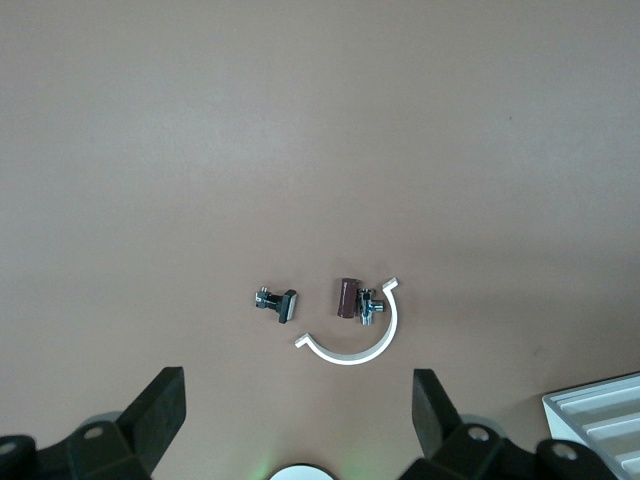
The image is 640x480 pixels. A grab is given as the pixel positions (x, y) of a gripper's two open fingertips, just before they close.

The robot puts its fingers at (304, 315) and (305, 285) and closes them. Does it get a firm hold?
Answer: No

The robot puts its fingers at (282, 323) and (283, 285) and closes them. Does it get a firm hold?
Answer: Yes

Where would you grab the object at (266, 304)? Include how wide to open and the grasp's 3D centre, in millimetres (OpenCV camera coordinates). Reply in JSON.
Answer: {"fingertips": [[282, 326], [285, 282]], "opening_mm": 77, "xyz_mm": [-65, 101, 651]}

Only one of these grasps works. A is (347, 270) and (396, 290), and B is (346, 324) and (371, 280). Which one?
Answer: B

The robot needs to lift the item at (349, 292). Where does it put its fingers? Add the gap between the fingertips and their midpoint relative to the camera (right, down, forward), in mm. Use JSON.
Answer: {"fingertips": [[349, 321], [367, 281]], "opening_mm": 77, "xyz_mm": [59, 95, 644]}

